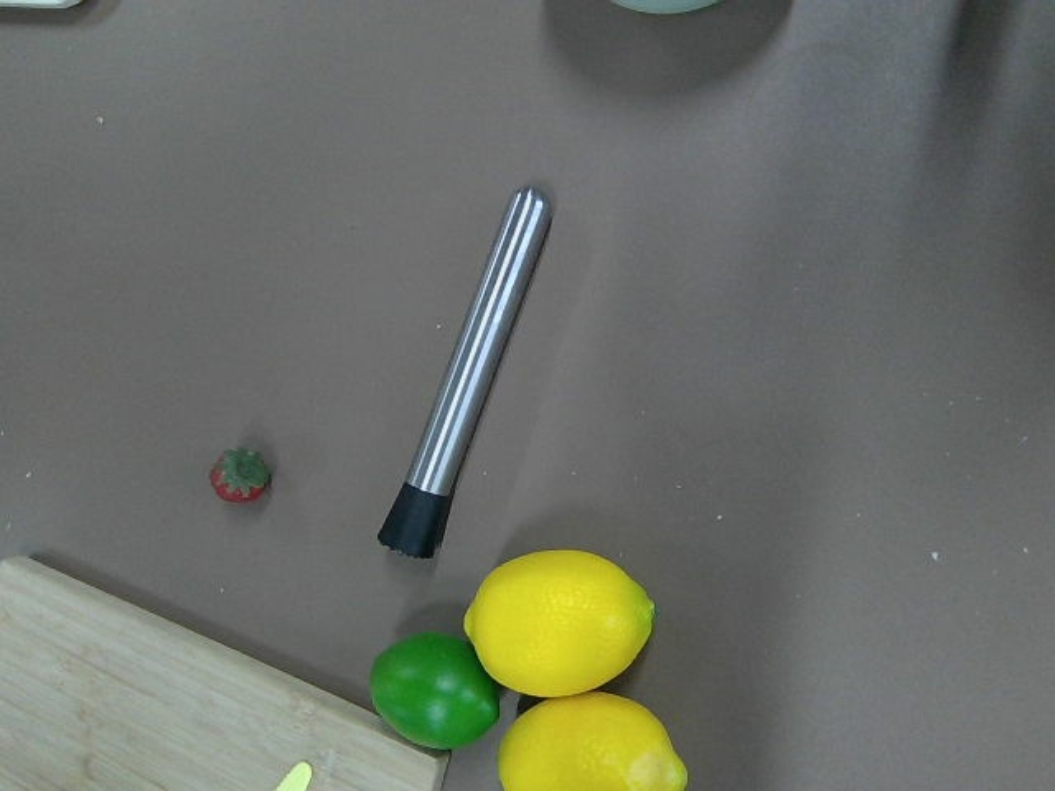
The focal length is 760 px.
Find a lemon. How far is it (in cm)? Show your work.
Position in the image: (557, 618)
Endpoints: (481, 661), (634, 581)
Size in the image = √((634 − 481)² + (661 − 581)²) = 173 px
Real size ≈ 8.1 cm
Depth = focal length × real size / size in the image = 760 × 8.1 / 173 = 35.6 cm
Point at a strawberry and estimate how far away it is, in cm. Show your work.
Position in the image: (239, 477)
Endpoints: (219, 496), (260, 455)
Size in the image = √((260 − 219)² + (496 − 455)²) = 58 px
Real size ≈ 3.2 cm
Depth = focal length × real size / size in the image = 760 × 3.2 / 58 = 41.9 cm
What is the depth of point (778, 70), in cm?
39.0
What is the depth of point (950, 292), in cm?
35.7
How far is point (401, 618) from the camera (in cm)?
42.6
